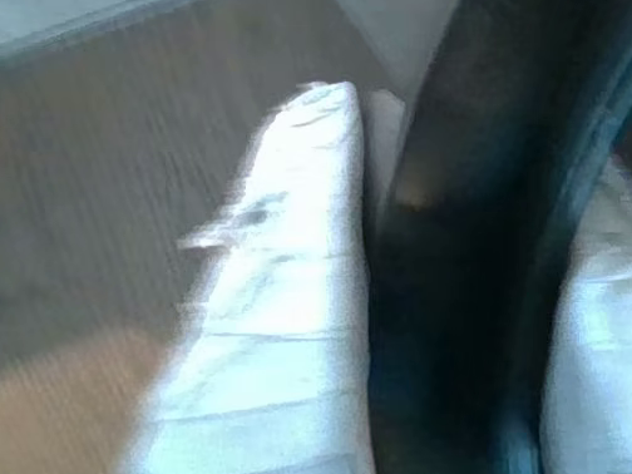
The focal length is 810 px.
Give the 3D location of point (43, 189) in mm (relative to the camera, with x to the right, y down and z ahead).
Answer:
(-154, -27, 468)

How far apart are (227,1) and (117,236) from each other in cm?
14.8

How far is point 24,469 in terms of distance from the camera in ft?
1.701

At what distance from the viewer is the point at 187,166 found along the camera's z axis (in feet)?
1.508

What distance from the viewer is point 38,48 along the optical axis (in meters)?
0.447

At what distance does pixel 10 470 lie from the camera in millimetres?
519

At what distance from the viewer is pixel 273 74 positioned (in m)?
0.442

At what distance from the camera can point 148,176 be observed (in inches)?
18.21

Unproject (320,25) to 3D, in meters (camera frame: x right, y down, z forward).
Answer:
(0.002, -0.116, 0.438)

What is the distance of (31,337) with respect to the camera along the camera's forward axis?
1.620ft

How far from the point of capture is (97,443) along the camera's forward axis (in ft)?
1.675

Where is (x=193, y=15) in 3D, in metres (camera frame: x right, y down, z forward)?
(-0.067, -0.121, 0.437)

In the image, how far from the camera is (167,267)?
0.477m
